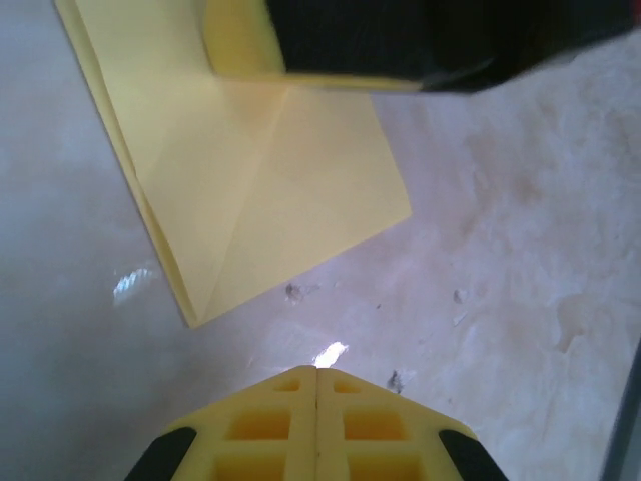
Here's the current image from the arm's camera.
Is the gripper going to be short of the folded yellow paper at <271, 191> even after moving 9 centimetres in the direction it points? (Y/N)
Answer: N
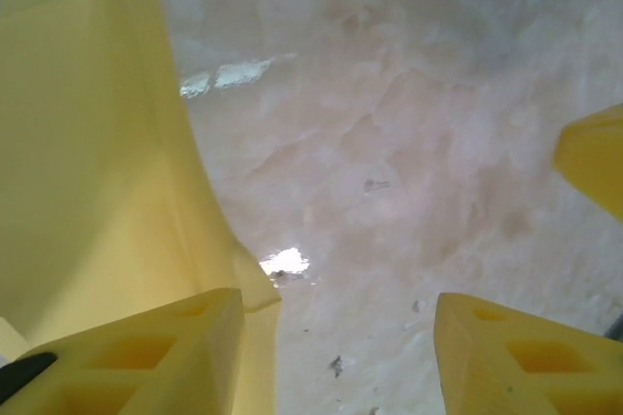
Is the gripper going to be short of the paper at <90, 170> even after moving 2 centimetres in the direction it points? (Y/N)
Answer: Y
